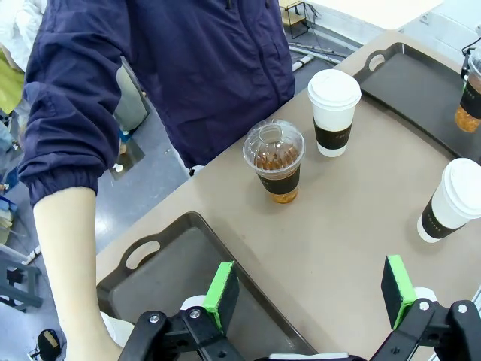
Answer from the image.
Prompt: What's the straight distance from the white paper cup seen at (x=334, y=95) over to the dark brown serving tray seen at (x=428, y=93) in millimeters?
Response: Approximately 377 mm

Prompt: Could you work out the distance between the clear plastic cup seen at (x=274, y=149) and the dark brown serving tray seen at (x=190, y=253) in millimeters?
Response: Approximately 259 mm

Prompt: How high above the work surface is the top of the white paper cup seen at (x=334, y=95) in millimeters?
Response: Approximately 169 mm

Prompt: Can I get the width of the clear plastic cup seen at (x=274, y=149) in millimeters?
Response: Approximately 83 mm

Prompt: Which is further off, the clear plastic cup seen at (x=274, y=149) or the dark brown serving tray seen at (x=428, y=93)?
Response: The dark brown serving tray

